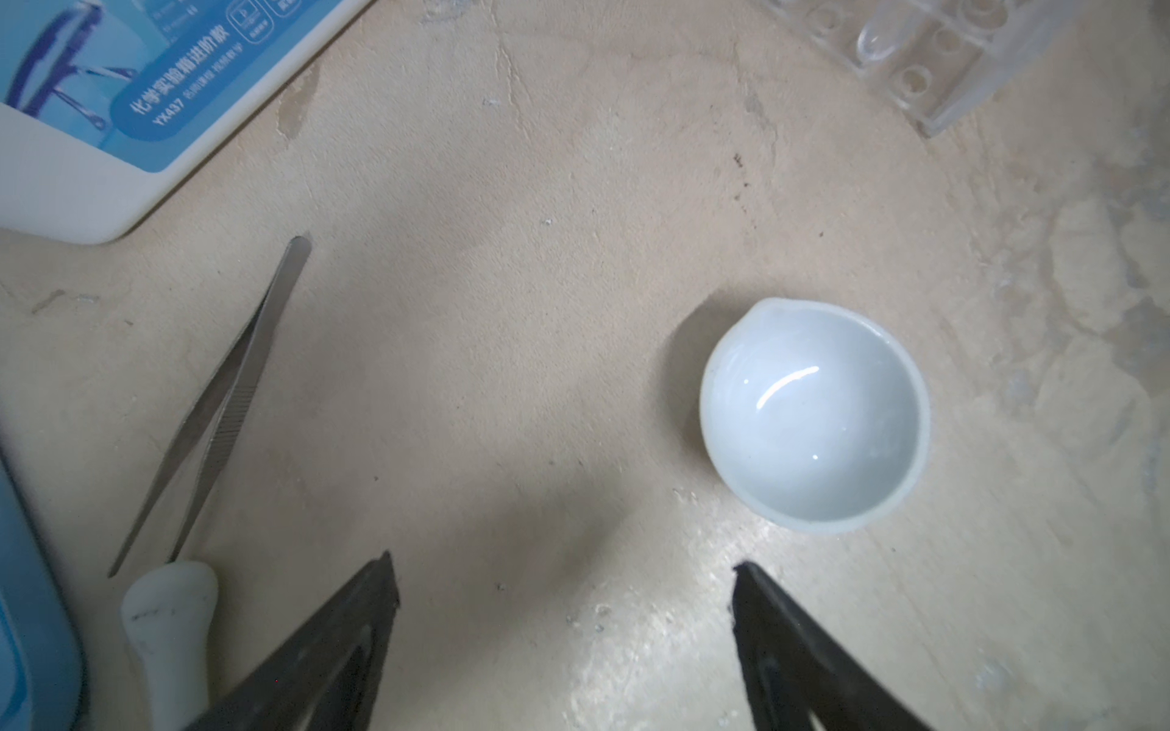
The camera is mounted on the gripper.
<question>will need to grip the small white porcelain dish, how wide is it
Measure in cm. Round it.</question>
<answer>7</answer>
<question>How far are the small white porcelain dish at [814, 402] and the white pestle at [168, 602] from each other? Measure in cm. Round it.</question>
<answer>22</answer>
